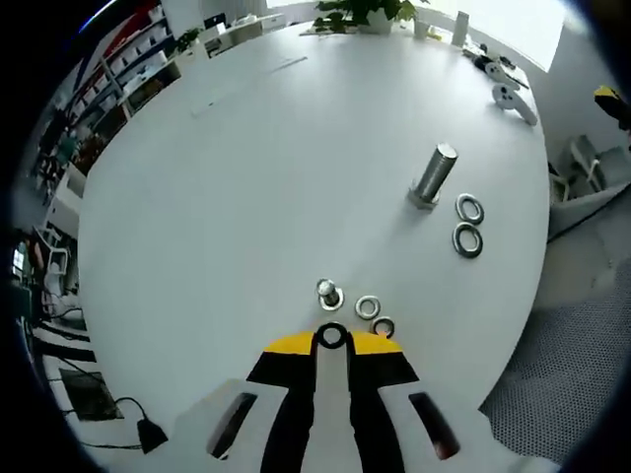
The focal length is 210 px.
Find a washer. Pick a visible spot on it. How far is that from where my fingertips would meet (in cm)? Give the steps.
Where the fingertips would meet: pixel (324, 320), depth ≈ 12.4 cm
Washer: pixel (367, 315), depth ≈ 15.3 cm
Forward = object depth - fingertip depth = 15.3 - 12.4 = 2.9 cm
Right of the fingertips ≈ 3.2 cm
Down from the fingertips ≈ 0.8 cm
Distance = sqrt(forward^2 + right^2 + down^2) = sqrt(2.9^2 + 3.2^2 + 0.8^2) = 4.4 cm
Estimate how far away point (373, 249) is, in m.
0.174
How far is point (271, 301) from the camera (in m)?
0.163
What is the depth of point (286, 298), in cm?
16.4
